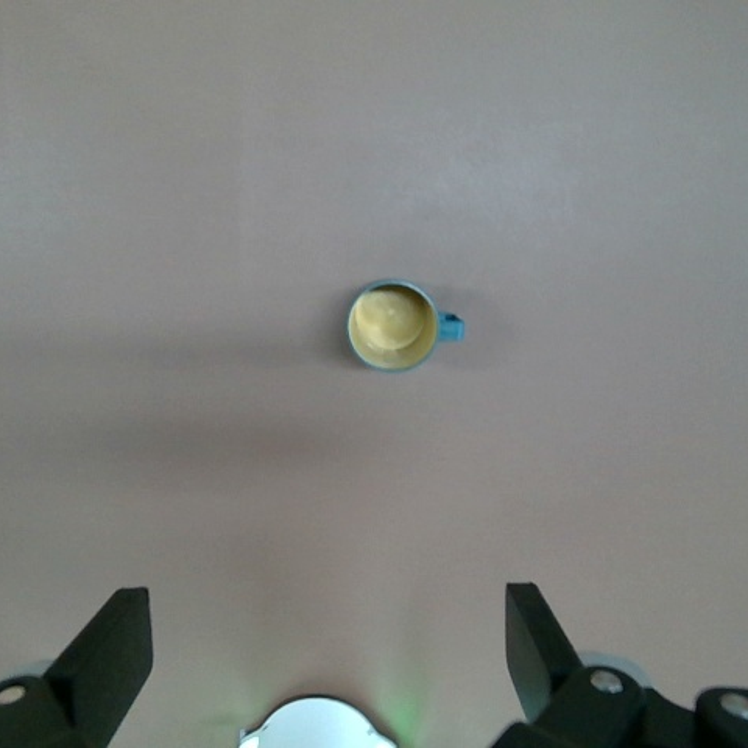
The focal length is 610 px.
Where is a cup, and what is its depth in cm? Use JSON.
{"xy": [398, 326], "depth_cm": 61.5}
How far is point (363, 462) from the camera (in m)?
0.657
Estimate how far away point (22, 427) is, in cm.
65.7
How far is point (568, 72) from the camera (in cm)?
56.8
